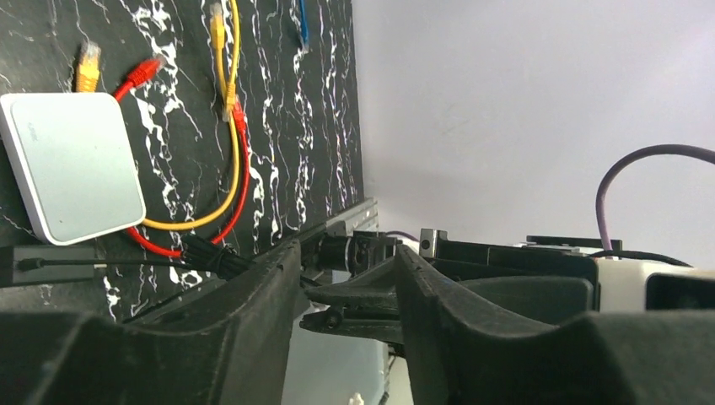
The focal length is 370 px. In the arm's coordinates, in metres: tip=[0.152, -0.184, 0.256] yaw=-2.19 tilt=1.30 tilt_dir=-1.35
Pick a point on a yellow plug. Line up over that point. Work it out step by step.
Yellow plug: at (88, 67)
Spot straight below the gripper: (9, 220)
Offset right in the image ~ 0.051 m
Offset up in the image ~ 0.115 m
Image right, in the arm's axes = (cos(yaw), sin(yaw)) = (cos(-2.19), sin(-2.19)) = (-0.580, -0.814)
Image up, in the arm's axes = (-sin(yaw), cos(yaw)) = (0.814, -0.580)
Move = offset right * image right + offset up * image up = 0.051 * (-0.580, -0.814) + 0.115 * (0.814, -0.580) = (0.064, -0.108) m
Target = tip + move = (0.152, -0.184) + (0.064, -0.108) = (0.216, -0.292) m
Distance to move = sqrt(0.064**2 + (-0.108)**2) = 0.126 m
Lined up already (within 0.02 m)? 0.126 >= 0.02, so no
